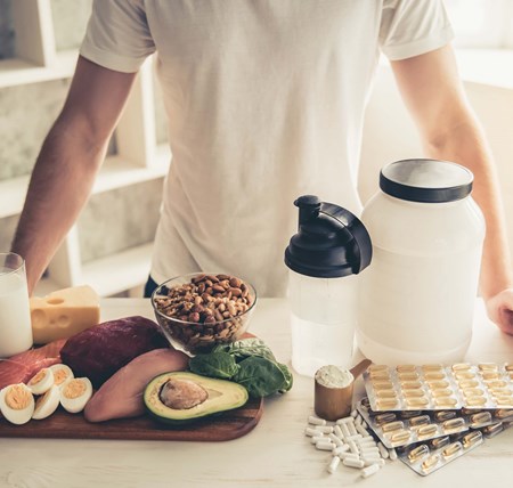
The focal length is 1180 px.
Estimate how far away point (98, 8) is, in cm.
162.4
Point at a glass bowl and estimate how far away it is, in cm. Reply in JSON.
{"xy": [203, 310], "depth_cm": 135.4}
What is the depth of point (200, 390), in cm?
130.1
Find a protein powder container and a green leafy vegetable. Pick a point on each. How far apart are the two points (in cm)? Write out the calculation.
Protein powder container: at (421, 265), depth ≈ 131.8 cm
Green leafy vegetable: at (245, 366), depth ≈ 132.9 cm
Gap in the image plane ≈ 22.8 cm
Depth gap = 132.9 - 131.8 = 1.1 cm
Distance = √(gap in the image plane² + depth gap²) = √(22.8² + 1.1²) = 22.8 cm
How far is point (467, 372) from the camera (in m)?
1.35
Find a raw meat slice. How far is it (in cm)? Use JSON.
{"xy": [111, 347], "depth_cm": 137.2}
